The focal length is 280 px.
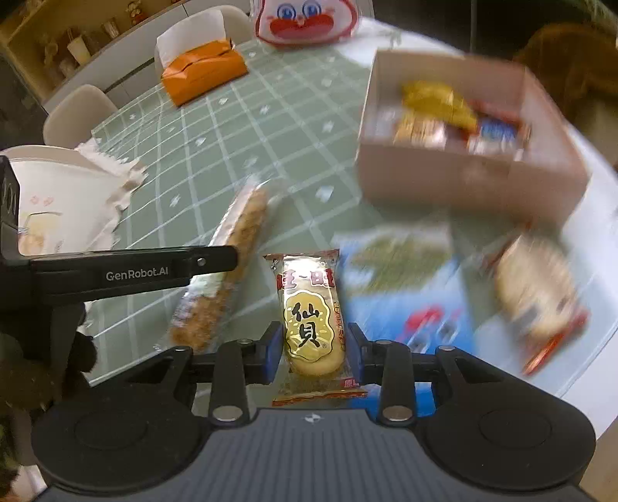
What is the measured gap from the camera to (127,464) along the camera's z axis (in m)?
0.04

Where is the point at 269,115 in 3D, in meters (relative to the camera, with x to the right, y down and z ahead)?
(-0.056, -0.192, 0.344)

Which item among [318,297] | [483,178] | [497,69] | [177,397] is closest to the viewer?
[177,397]

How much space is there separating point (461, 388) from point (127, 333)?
0.913 ft

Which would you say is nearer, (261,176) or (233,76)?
(261,176)

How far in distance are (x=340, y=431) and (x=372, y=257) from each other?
0.16 meters

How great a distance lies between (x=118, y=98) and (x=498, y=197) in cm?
145.4

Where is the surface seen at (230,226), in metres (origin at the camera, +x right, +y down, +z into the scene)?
(-0.063, -0.027, 0.217)

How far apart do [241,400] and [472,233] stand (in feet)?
0.70

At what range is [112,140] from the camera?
470 mm

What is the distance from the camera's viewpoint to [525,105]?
24.1cm

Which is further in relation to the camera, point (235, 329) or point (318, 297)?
point (235, 329)

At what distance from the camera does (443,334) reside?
165 mm

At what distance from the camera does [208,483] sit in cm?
3.6

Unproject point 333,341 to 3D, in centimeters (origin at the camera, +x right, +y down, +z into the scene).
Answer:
(1.0, 3.7, 13.1)

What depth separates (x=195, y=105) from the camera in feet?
1.38

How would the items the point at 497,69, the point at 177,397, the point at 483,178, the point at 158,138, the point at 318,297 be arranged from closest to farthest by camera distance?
the point at 177,397 → the point at 318,297 → the point at 483,178 → the point at 497,69 → the point at 158,138

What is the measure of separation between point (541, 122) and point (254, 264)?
33.3 centimetres

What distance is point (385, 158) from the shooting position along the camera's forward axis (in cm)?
19.6

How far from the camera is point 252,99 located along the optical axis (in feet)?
1.24

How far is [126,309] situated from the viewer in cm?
24.6

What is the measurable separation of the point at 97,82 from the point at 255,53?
986 millimetres

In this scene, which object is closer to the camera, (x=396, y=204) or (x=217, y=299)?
(x=217, y=299)
